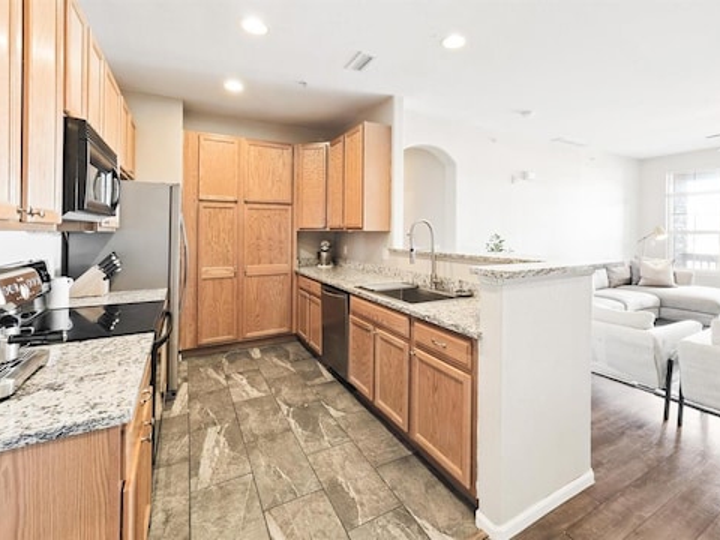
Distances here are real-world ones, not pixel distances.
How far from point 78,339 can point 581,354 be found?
7.78ft

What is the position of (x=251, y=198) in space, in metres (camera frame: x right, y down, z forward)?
(-1.19, -0.79, 4.24)

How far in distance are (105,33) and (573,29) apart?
3272 millimetres

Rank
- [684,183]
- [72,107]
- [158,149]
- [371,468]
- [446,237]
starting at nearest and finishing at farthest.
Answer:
1. [72,107]
2. [371,468]
3. [158,149]
4. [446,237]
5. [684,183]

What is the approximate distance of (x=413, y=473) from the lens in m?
2.10

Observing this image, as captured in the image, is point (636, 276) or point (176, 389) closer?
point (176, 389)

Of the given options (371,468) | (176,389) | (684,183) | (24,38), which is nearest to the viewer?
(24,38)

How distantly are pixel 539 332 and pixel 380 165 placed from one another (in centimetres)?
257

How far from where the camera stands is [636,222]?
718 cm

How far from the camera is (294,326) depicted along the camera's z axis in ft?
14.7

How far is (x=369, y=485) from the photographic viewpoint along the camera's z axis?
2.01 m

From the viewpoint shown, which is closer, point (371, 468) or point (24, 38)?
point (24, 38)

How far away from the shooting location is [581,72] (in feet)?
10.7

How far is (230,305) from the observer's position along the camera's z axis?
4.19 metres

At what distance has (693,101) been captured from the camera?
3.92 m

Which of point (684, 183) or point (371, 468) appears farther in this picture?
point (684, 183)

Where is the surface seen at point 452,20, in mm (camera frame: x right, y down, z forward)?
(618, -1654, 2462)

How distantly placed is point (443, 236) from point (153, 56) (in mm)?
3726

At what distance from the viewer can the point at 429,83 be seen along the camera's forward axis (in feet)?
11.6

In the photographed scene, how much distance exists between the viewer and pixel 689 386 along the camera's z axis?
2.42 meters

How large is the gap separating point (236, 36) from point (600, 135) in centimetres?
519

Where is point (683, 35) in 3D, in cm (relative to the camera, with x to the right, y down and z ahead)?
(236, -171, 261)

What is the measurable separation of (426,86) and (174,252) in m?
2.73
